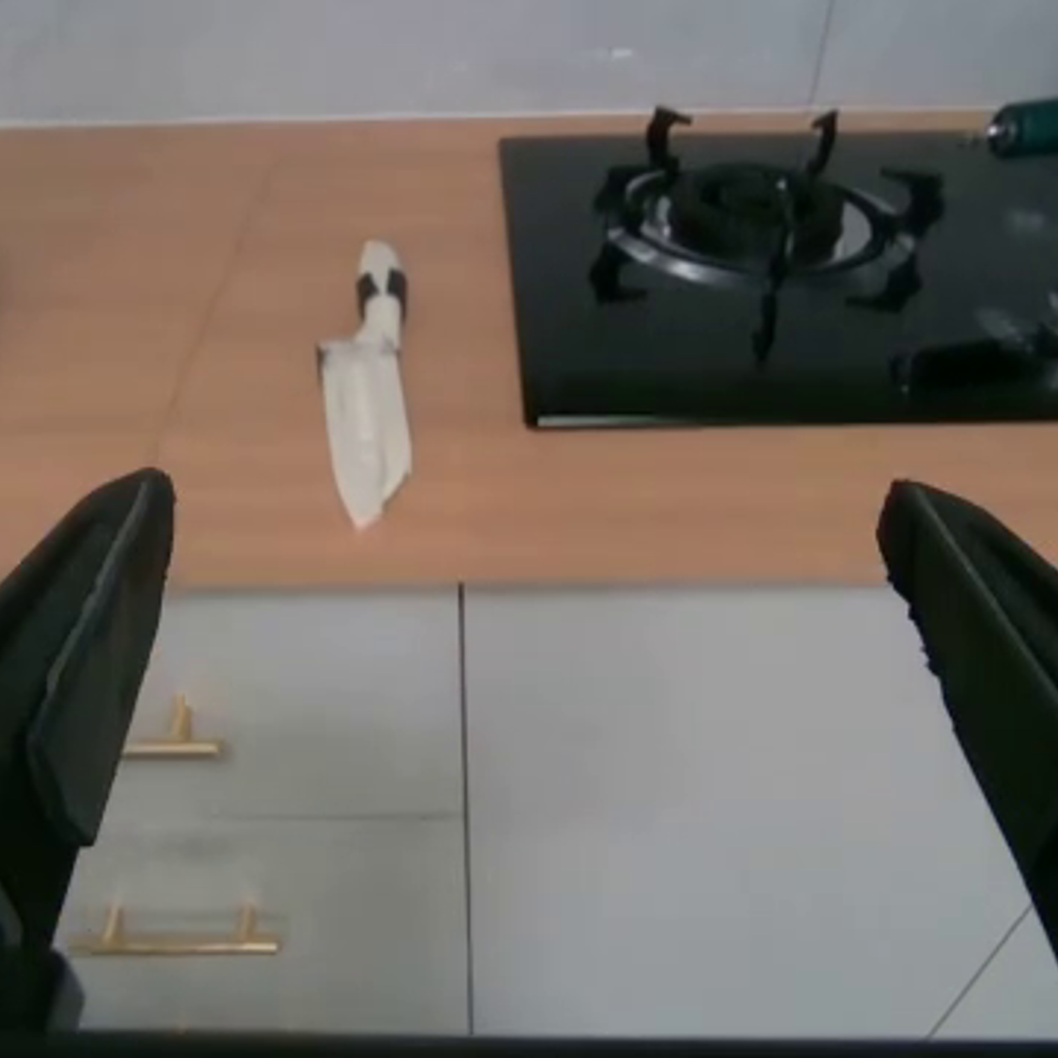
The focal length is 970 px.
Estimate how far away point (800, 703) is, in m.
0.51
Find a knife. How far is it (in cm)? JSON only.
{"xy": [360, 362], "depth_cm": 51.3}
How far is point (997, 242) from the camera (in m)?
0.64
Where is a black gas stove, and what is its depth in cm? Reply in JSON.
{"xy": [815, 277], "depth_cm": 59.8}
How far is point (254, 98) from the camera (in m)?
0.85
